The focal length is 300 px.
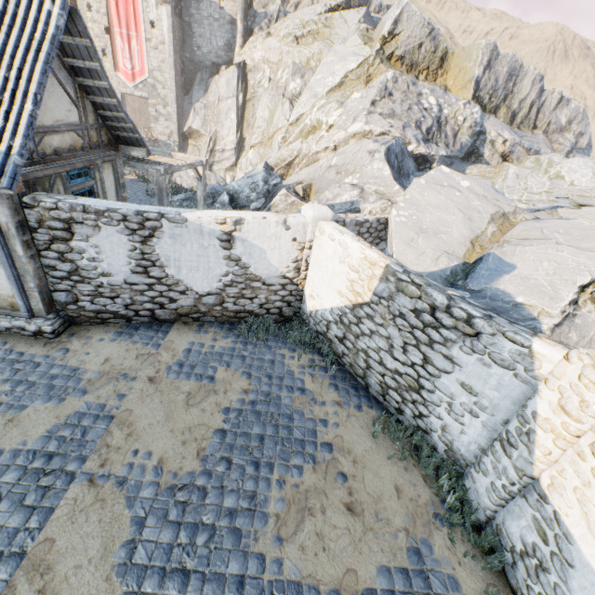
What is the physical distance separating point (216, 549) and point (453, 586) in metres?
3.29

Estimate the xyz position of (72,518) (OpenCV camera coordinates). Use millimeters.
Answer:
(-3105, 3041, 4098)

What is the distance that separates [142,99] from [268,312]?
36.8 m

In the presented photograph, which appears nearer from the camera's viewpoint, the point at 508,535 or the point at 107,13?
the point at 508,535

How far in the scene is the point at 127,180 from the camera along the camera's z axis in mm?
18469

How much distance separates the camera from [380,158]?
11453 millimetres

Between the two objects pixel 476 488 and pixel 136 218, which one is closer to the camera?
pixel 476 488

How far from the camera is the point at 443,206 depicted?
805cm

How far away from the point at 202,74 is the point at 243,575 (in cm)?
4253

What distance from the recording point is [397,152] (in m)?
13.0

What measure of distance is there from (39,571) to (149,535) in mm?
1202

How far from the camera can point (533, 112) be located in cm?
2208

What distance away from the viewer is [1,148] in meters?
4.88

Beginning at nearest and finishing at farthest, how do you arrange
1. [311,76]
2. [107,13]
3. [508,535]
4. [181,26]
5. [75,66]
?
[508,535]
[75,66]
[311,76]
[107,13]
[181,26]

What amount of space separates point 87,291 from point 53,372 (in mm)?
1859

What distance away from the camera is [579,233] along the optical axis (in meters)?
6.05

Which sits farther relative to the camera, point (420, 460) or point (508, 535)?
point (420, 460)

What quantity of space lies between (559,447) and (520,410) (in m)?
0.64

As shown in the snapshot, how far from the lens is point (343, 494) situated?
16.0 ft

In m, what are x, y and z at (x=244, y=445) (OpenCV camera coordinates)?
(-0.94, 2.66, 5.33)

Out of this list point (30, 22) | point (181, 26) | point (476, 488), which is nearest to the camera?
point (476, 488)

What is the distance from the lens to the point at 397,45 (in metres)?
20.8

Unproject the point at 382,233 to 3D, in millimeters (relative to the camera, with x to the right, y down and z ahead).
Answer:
(2600, -1947, 9094)
